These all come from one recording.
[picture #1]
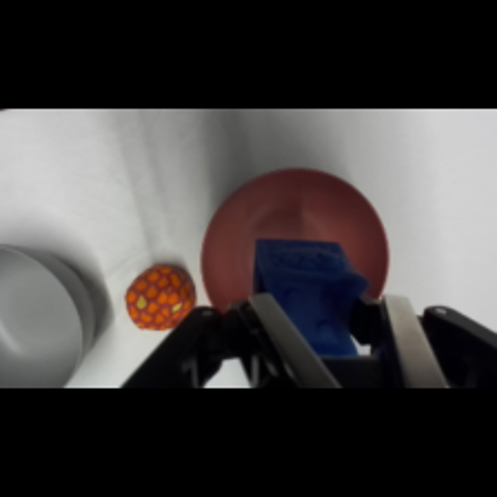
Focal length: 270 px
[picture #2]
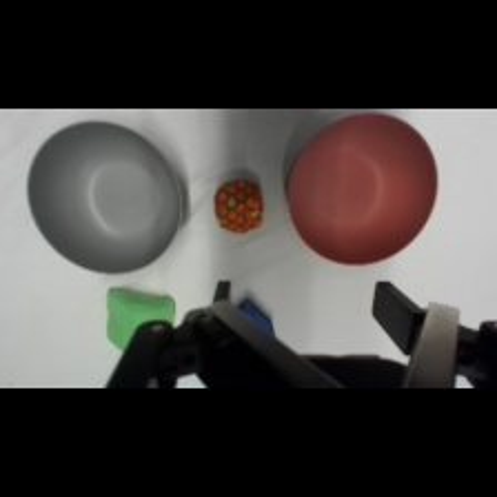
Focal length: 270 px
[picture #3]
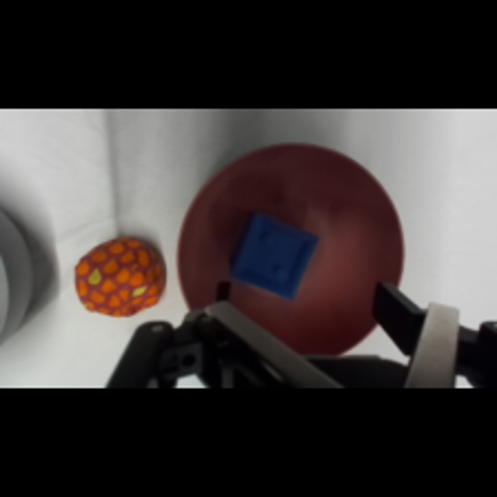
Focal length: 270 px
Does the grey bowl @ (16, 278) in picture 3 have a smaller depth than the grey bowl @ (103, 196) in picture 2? Yes.
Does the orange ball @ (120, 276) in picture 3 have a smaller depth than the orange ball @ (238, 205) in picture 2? Yes.
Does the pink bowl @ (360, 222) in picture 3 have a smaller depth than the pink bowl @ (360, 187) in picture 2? Yes.
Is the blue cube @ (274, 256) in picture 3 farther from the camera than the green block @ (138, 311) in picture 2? No.
